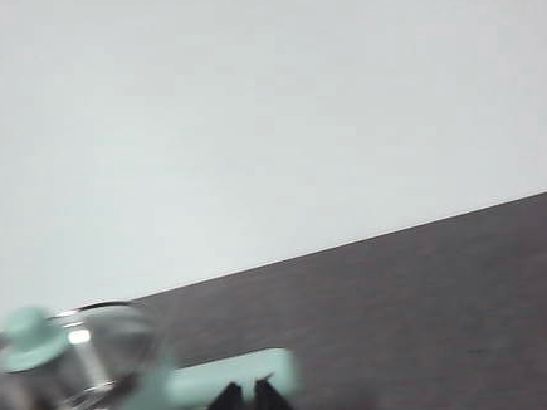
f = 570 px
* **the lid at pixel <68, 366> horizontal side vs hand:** left
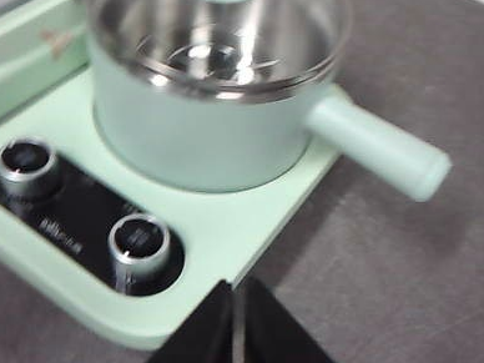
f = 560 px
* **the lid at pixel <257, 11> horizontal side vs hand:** right
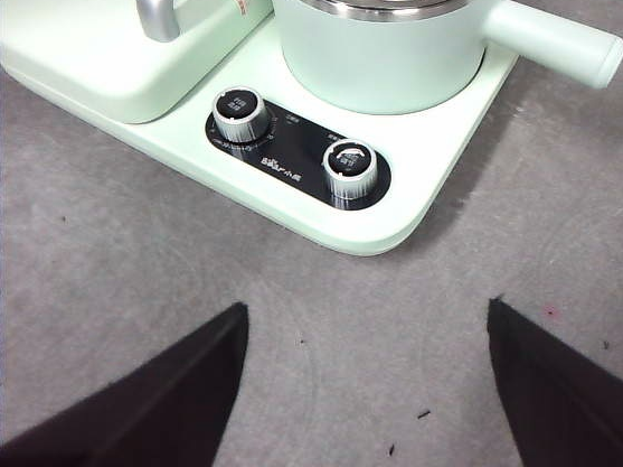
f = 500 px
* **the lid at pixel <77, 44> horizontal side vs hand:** left
